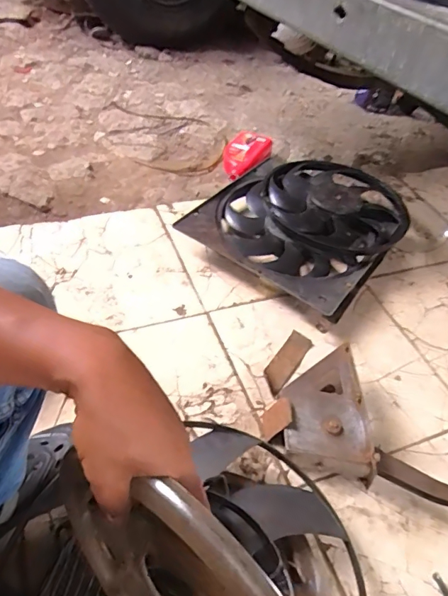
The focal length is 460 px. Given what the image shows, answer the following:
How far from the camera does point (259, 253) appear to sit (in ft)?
3.628

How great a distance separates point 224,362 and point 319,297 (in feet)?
0.819

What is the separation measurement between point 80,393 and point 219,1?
173.8 cm

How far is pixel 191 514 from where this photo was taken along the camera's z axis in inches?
11.15

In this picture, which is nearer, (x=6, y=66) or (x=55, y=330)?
(x=55, y=330)

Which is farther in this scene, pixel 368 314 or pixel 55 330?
pixel 368 314

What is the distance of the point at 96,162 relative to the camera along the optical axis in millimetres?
1255

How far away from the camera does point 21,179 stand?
1.120m

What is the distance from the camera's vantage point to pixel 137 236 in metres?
1.099

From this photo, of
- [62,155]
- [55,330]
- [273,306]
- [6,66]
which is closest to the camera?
[55,330]

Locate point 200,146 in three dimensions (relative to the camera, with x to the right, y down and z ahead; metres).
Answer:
(-0.074, -0.472, 1.426)

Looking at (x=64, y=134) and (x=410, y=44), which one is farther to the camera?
(x=64, y=134)

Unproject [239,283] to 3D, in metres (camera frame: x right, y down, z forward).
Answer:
(0.035, -0.033, 1.053)

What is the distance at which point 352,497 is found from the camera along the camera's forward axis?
0.743 meters

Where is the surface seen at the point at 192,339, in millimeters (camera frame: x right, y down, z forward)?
(-64, 84, 925)

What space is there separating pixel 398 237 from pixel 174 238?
54.8 centimetres

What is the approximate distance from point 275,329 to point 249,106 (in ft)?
3.521

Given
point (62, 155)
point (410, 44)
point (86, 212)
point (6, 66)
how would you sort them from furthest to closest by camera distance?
point (6, 66)
point (62, 155)
point (86, 212)
point (410, 44)

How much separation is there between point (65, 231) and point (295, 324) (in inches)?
22.63

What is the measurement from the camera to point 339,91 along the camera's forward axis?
183.7 centimetres

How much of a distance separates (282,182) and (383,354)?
0.517 meters

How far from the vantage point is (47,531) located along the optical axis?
65.8 cm

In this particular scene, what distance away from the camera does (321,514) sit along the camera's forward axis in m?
0.655
